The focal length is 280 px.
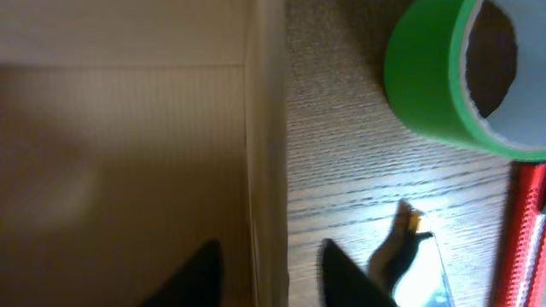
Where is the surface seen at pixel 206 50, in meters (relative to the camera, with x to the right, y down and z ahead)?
(-0.034, -0.052, 0.140)

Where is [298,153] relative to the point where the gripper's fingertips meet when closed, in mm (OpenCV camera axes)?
(14, -34, 63)

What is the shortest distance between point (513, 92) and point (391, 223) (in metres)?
0.105

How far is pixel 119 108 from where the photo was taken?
0.141 m

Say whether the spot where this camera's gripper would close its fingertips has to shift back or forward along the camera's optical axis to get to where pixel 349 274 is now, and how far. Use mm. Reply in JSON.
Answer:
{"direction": "back", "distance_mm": 28}

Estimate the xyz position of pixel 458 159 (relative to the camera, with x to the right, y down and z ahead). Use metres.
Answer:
(0.114, 0.003, 0.170)

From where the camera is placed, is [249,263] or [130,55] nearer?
[130,55]

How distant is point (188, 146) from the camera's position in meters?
0.148

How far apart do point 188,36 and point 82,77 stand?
5.7 cm

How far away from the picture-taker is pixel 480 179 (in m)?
0.174

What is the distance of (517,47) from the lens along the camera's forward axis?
15.9 cm

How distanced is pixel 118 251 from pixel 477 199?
0.728 feet

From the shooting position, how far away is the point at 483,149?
4.73 inches

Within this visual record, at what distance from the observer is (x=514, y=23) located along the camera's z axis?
155mm

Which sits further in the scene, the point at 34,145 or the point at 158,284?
the point at 158,284

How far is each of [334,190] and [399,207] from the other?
44 millimetres

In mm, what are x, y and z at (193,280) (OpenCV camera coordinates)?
(-19, 30, 65)

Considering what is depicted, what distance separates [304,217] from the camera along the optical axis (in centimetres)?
16.6

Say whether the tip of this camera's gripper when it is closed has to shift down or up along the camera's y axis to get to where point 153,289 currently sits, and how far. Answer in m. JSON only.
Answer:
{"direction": "down", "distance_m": 0.046}

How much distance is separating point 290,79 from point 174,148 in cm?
7.2

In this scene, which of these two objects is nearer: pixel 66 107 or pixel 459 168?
pixel 66 107

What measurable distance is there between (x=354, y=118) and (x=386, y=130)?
0.068 feet

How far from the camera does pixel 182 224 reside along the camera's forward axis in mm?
157

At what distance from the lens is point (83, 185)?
14.7cm

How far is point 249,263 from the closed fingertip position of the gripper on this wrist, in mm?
78
